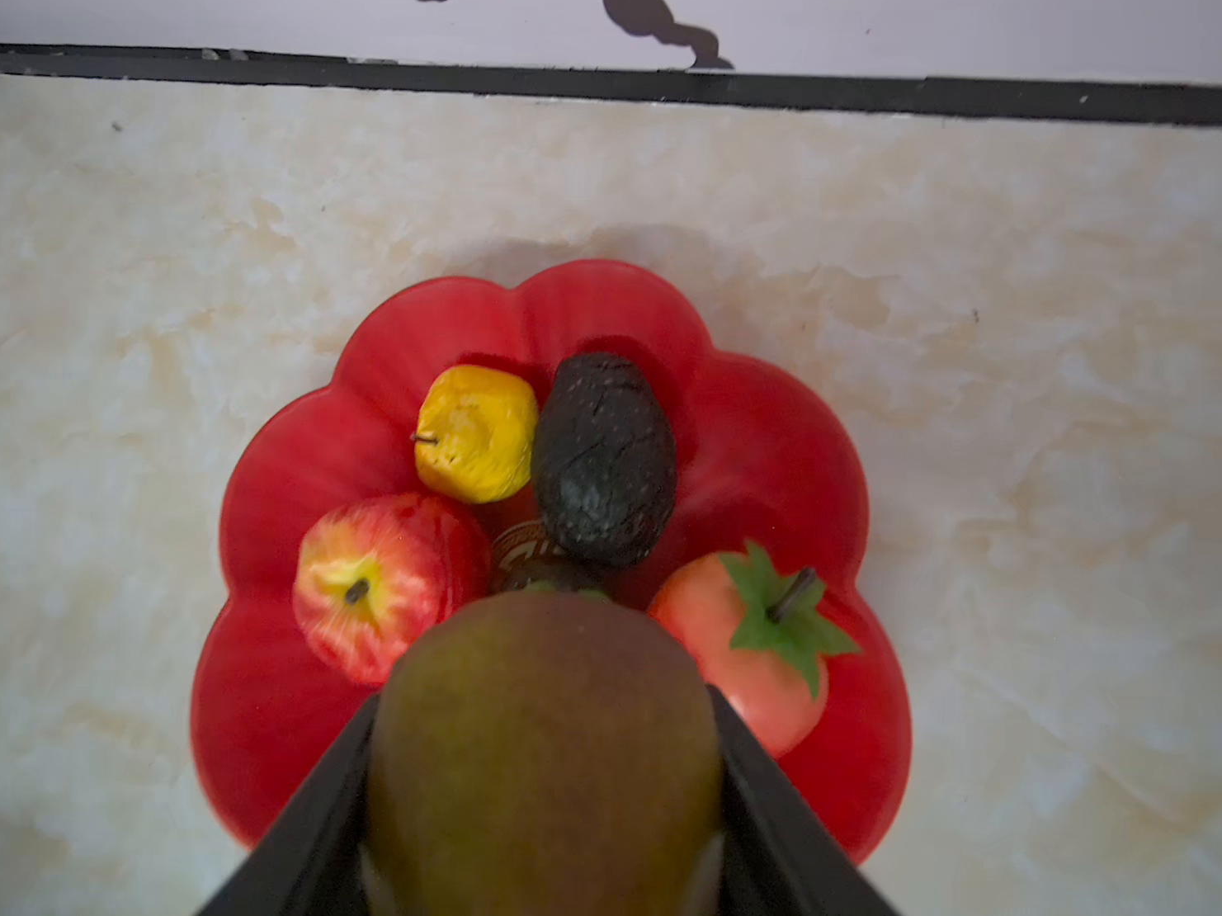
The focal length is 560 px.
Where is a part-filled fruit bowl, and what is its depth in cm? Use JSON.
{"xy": [342, 469], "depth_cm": 25.0}
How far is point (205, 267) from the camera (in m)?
0.338
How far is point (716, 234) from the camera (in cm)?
28.2
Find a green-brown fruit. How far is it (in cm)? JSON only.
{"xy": [544, 778], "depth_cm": 6.3}
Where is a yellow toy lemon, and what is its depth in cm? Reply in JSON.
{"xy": [478, 410], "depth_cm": 22.1}
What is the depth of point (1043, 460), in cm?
22.6
